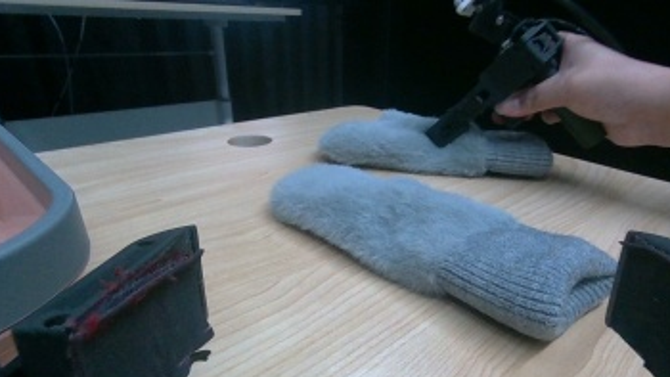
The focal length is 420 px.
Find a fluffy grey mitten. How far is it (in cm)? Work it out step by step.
Pixel: (385, 142)
Opposite edges: (327, 132), (551, 157)
Span in the image = sqrt((551 - 327)**2 + (157 - 132)**2) = 225 px
Physical span ~ 21.7 cm
Depth = focal length * physical span / span in the image = 420 * 21.7 / 225 = 40.5 cm
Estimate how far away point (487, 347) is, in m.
0.19
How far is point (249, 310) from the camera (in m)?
0.21
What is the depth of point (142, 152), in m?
0.43
